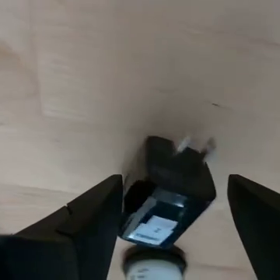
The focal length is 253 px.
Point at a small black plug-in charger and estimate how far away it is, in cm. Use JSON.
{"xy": [168, 191], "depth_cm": 9.5}
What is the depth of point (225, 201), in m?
0.143
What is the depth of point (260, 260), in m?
0.079
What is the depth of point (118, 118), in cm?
11.2
